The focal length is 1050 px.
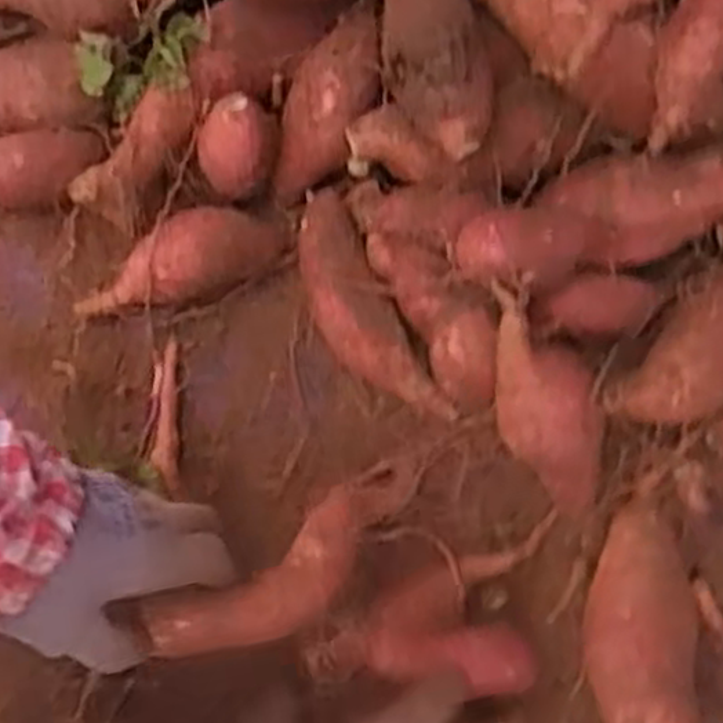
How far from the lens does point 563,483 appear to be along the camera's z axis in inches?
21.79

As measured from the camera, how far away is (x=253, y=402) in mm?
587

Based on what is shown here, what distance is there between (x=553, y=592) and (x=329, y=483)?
0.134 meters

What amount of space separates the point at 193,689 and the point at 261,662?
37mm

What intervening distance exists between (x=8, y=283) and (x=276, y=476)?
0.632 feet

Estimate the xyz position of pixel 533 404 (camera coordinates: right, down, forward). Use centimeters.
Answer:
(8.6, 2.2, 53.0)

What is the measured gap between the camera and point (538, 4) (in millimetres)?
543

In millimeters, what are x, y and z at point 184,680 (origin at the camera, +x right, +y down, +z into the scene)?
(-91, 163, 526)

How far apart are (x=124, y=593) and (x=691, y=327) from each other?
1.044ft

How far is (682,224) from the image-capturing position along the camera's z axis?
0.564 m

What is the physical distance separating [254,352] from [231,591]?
15.5 centimetres

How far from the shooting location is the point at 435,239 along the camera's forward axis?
57.3 cm

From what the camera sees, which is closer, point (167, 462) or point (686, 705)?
point (686, 705)

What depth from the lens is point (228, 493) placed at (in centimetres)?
56.6

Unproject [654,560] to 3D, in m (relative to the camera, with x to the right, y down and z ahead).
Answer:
(0.149, 0.101, 0.533)

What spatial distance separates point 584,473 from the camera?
0.547 meters

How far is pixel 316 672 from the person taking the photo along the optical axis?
18.76 inches

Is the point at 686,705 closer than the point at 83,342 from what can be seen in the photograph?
Yes

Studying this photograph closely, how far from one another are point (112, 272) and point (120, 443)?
0.097 m

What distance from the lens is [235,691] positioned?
524mm

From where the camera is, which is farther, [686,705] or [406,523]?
[406,523]
